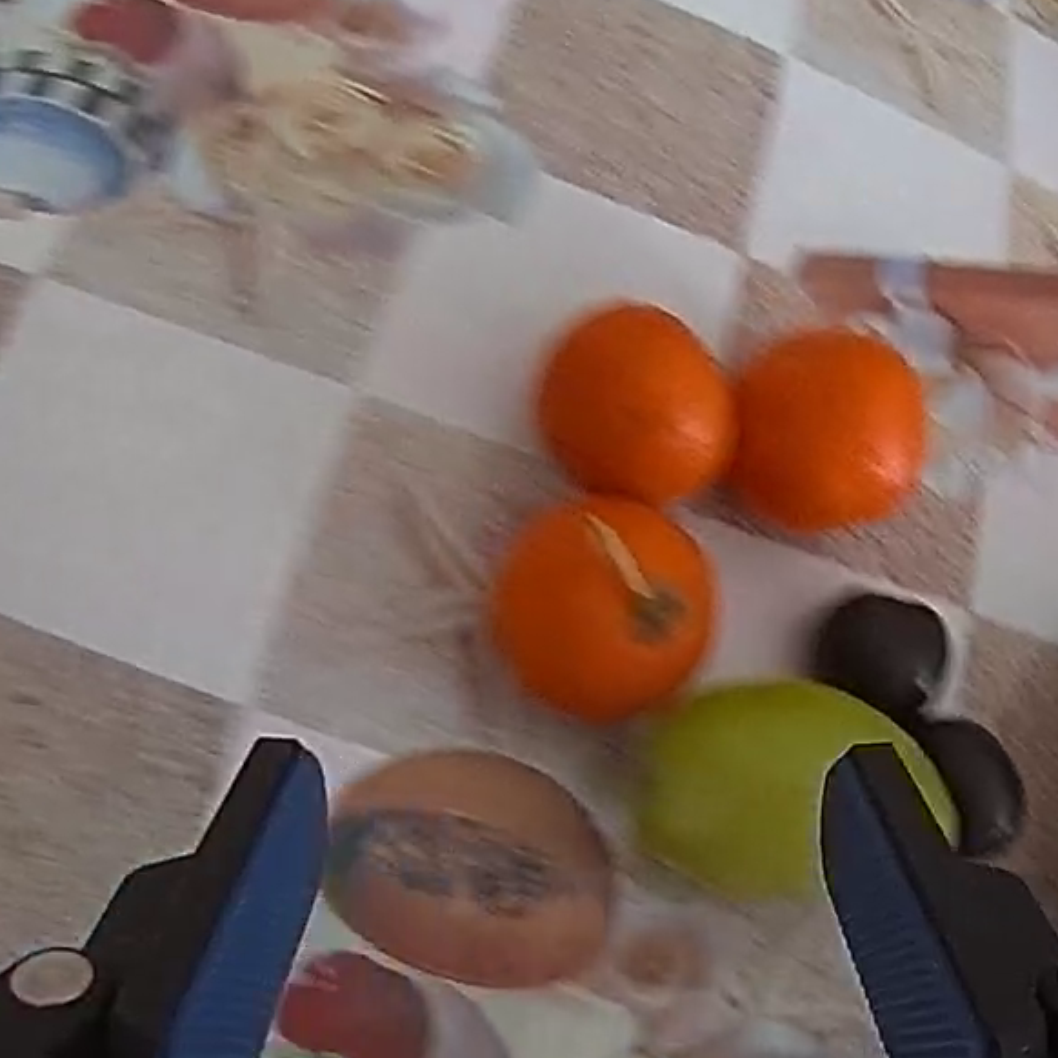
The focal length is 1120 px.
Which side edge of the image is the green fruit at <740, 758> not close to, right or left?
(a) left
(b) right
a
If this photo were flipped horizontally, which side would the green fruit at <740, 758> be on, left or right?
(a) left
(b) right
a
